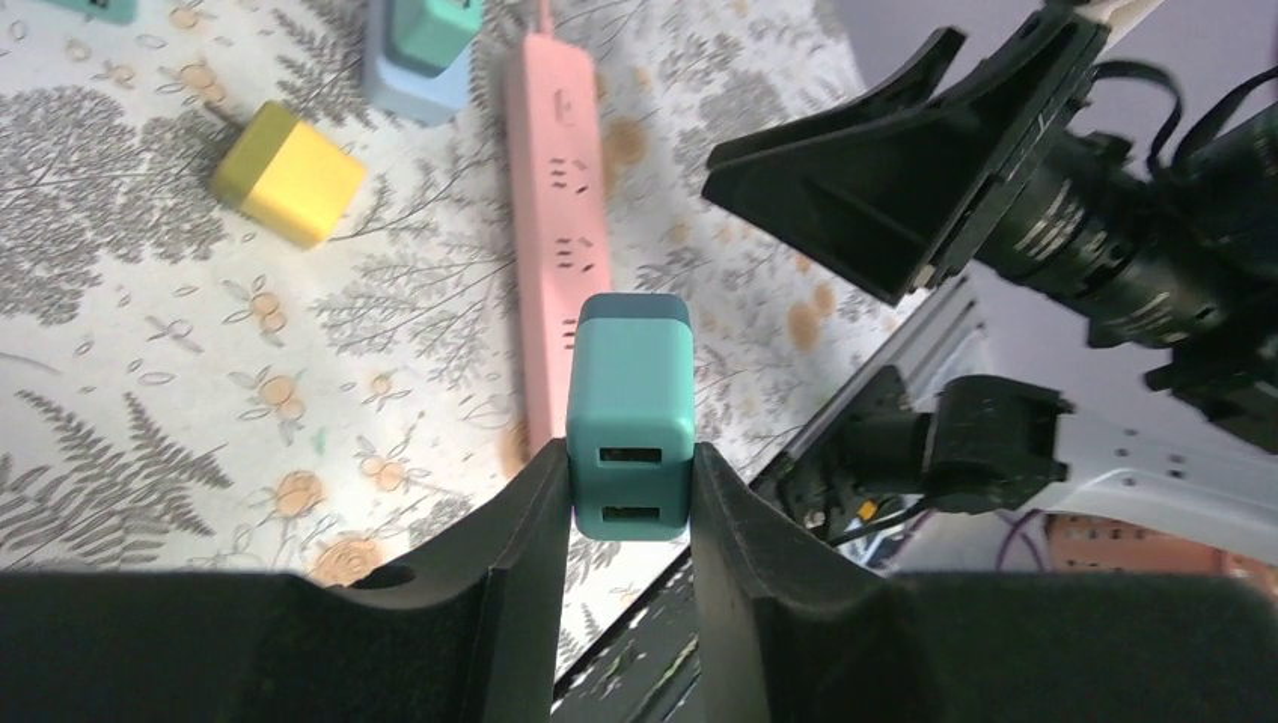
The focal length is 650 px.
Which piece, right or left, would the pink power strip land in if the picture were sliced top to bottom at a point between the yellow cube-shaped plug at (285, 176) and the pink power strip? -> right
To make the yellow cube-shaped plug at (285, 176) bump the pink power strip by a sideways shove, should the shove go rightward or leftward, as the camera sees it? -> rightward
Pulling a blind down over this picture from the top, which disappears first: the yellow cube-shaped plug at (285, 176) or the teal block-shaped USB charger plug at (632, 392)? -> the yellow cube-shaped plug
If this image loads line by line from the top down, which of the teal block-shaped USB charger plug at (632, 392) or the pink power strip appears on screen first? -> the pink power strip
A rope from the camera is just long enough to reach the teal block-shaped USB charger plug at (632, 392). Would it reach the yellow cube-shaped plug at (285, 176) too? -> no
